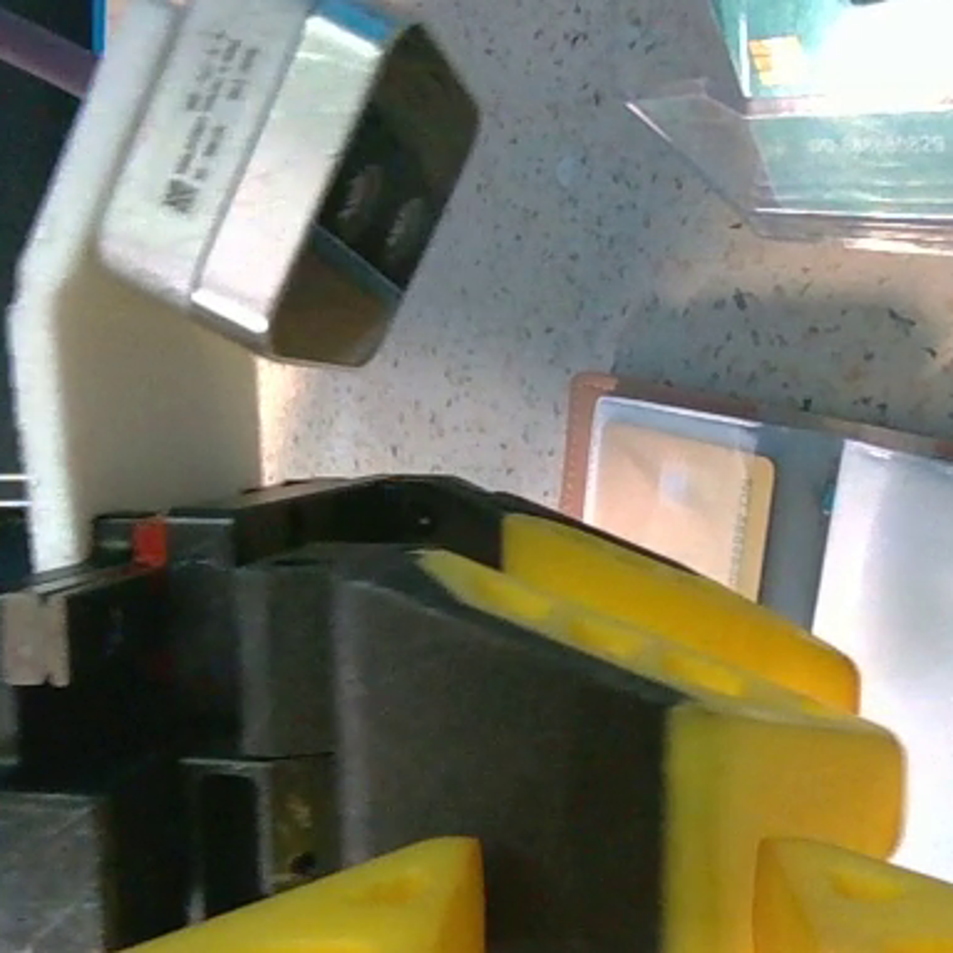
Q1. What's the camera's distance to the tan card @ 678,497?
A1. About 21.2 cm.

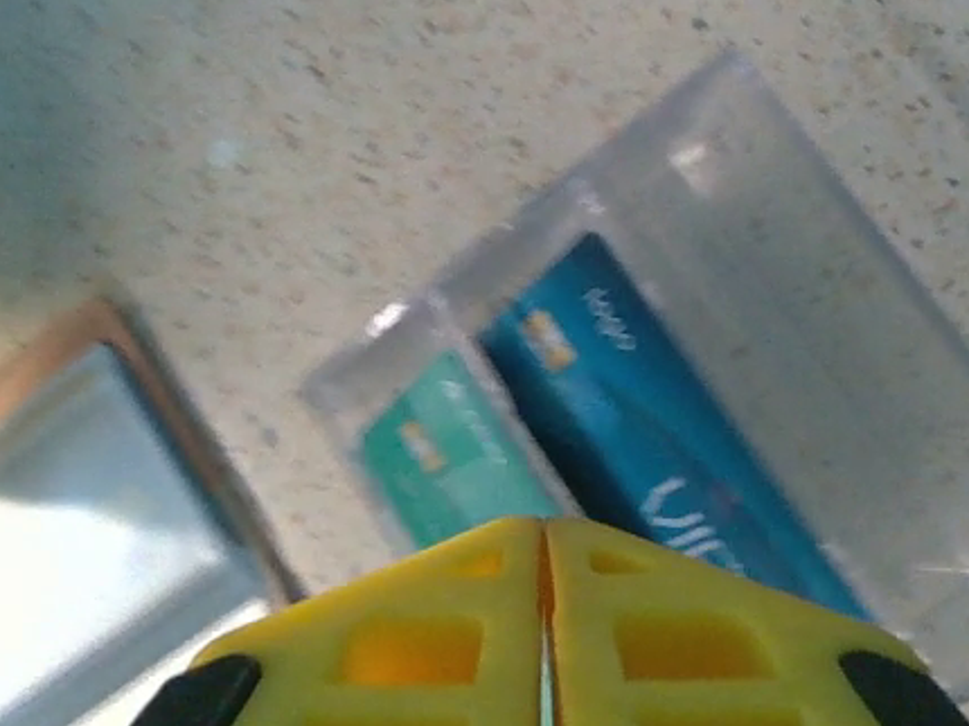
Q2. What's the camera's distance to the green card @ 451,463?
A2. About 17.3 cm.

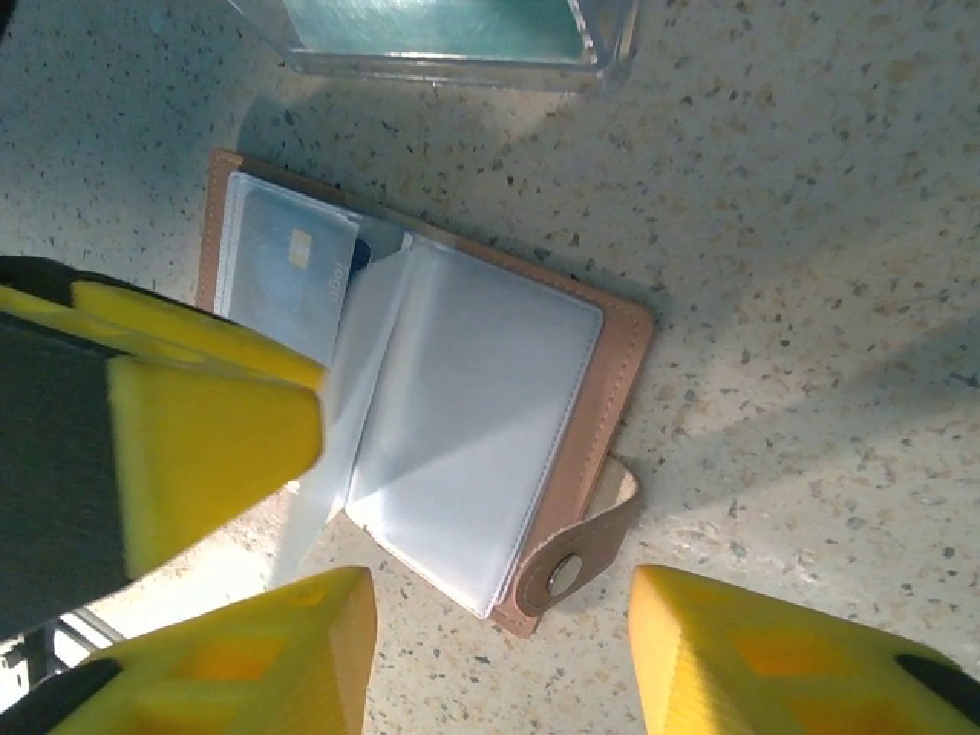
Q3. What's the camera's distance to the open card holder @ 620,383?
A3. About 15.4 cm.

